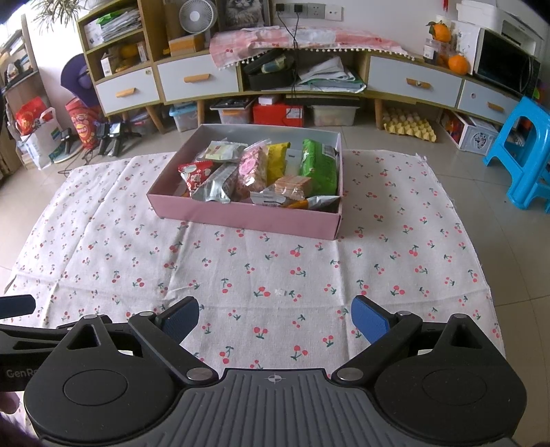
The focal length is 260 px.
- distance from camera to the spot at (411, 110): 116cm.
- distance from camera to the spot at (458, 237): 29cm.
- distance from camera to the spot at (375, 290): 26cm.
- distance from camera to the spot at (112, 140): 114cm.
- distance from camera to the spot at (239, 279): 28cm.
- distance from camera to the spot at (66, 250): 31cm.
